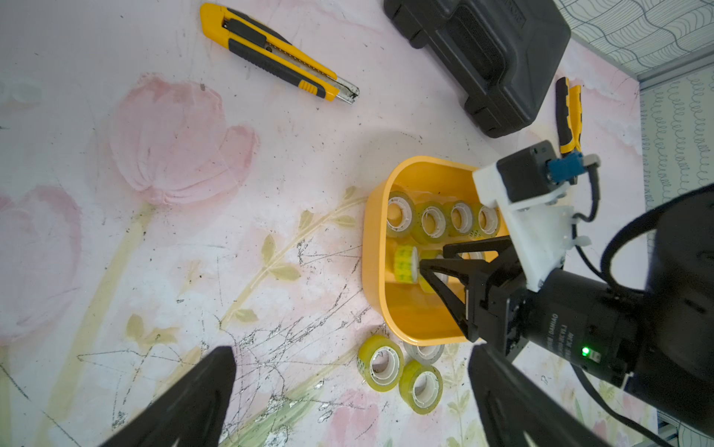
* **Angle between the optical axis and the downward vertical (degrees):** 23°
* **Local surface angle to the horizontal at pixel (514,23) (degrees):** 0°
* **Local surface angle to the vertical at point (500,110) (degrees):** 2°
